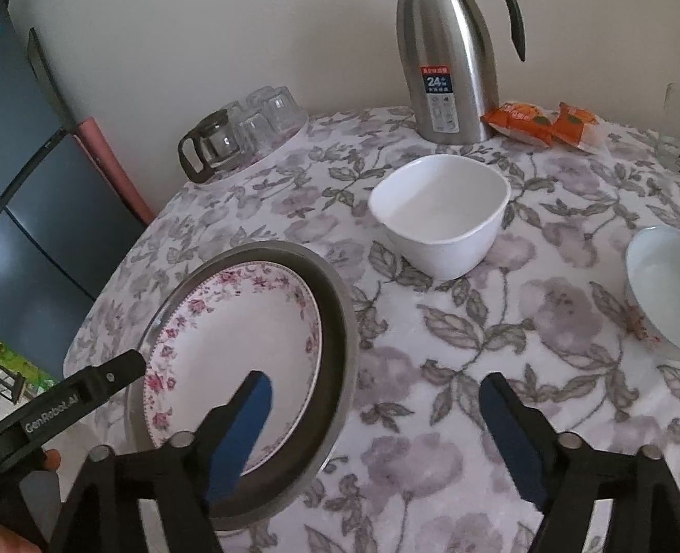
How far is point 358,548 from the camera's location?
154 mm

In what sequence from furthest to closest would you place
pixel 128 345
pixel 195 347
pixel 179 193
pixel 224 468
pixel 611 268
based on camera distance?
pixel 179 193
pixel 128 345
pixel 195 347
pixel 611 268
pixel 224 468

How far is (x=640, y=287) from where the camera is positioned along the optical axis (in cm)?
16.5

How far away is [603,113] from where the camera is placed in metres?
0.348

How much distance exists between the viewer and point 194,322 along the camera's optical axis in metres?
0.281

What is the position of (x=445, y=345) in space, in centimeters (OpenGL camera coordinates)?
(8.0, -5.2, -22.8)

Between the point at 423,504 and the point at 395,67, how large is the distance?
24.84 inches

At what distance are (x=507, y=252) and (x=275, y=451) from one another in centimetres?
24.6

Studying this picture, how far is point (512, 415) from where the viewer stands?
75mm

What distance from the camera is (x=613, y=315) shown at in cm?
18.3

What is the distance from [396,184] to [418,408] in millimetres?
196

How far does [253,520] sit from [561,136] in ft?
1.590

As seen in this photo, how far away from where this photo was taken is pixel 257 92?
0.598 m

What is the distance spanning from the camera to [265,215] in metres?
0.429

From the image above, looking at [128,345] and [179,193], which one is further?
[179,193]

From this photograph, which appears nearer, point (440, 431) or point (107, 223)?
point (440, 431)

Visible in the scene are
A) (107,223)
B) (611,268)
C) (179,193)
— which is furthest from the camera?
(107,223)

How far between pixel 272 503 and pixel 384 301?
0.184 metres

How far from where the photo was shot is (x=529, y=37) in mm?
330

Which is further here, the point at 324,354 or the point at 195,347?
the point at 195,347

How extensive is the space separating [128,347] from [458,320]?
0.421 m

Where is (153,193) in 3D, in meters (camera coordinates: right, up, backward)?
(-0.885, 0.393, -1.281)

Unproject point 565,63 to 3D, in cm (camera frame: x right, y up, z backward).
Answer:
(35.0, 35.5, -32.9)
